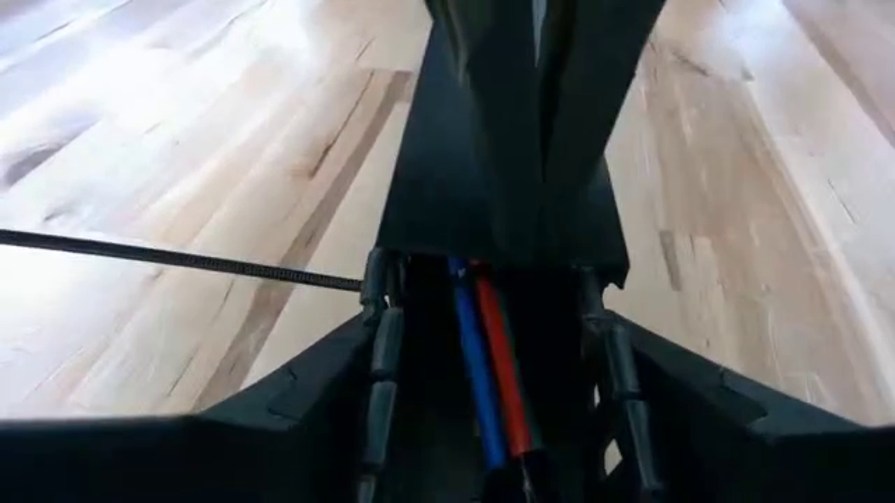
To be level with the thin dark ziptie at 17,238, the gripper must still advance 5.9 centimetres.
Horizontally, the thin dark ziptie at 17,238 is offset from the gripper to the left.
